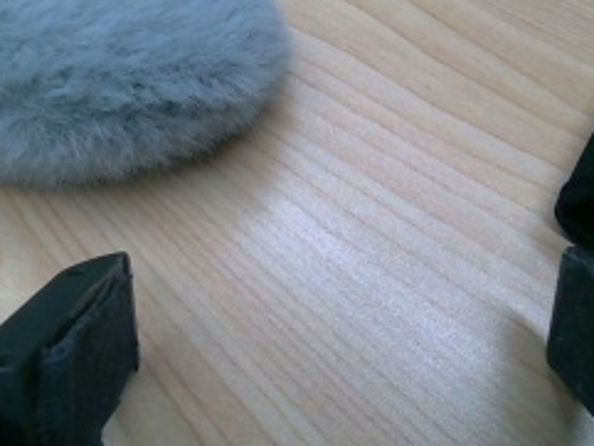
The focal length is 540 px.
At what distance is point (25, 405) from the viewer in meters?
0.056

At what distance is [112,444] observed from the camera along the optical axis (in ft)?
0.307

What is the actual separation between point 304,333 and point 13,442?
0.191 ft

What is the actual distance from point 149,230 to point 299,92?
5.2 cm

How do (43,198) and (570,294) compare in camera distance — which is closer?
(570,294)

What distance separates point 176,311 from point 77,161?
0.038 metres

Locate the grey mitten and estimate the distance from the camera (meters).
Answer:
[8,55], 0.107 meters

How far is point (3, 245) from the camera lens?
113 mm

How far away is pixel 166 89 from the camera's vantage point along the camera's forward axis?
0.359 feet

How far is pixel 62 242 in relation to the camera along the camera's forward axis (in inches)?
4.48

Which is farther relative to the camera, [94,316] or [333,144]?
[333,144]

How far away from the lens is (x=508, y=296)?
11.0 centimetres

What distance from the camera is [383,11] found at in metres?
0.154

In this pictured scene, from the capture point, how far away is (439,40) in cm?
14.8

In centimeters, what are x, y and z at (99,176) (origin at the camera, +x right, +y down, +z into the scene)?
(-4.3, -1.0, 11.7)

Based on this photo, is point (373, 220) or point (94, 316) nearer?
point (94, 316)

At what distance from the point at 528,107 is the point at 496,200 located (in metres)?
0.031

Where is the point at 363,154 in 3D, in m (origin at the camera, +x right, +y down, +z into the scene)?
(0.016, -0.016, 0.128)
